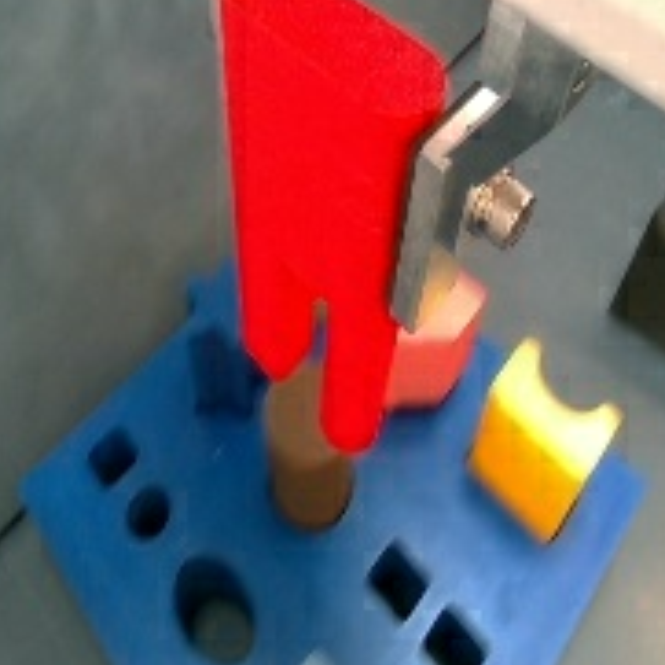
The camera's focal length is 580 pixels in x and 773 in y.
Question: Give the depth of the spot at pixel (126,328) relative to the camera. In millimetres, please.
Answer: It's 364 mm away.

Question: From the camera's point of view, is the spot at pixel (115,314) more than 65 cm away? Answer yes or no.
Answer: No.

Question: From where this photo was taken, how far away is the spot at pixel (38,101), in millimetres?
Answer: About 333 mm from the camera.

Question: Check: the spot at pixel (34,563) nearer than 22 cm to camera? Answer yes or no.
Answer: No.

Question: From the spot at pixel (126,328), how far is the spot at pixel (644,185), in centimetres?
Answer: Just about 41.1 cm.

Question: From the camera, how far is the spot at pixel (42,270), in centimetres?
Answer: Around 33.3 cm.

